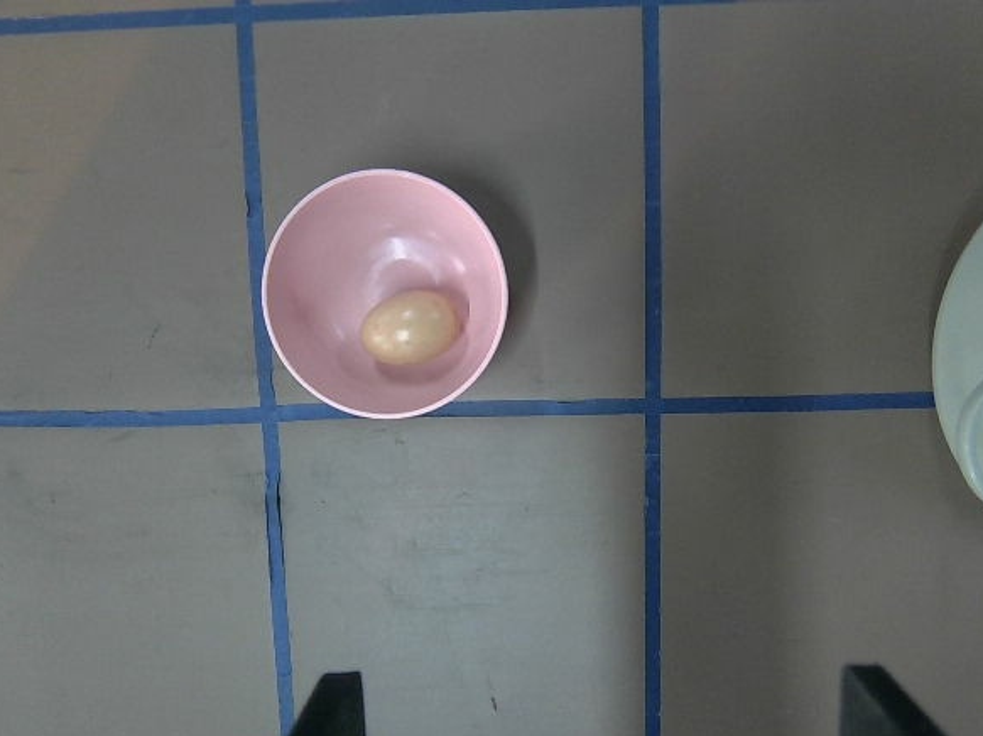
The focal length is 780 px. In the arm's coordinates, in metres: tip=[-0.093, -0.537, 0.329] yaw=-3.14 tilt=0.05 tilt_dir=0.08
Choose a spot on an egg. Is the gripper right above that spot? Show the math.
Egg: at (411, 324)
Spot straight below the gripper: (579, 442)
Offset right in the image ~ -0.096 m
Offset up in the image ~ 0.074 m
Image right, in the arm's axes = (cos(yaw), sin(yaw)) = (cos(-3.14), sin(-3.14)) = (-1.000, -0.002)
Image up, in the arm's axes = (-sin(yaw), cos(yaw)) = (0.002, -1.000)
Move = offset right * image right + offset up * image up = -0.096 * (-1.000, -0.002) + 0.074 * (0.002, -1.000) = (0.096, -0.074) m
Goal = tip + move = (-0.093, -0.537) + (0.096, -0.074) = (0.003, -0.611) m
Distance to move = sqrt(0.096**2 + (-0.074)**2) = 0.121 m
Lined up (within 0.02 m)? 0.121 >= 0.02, so no
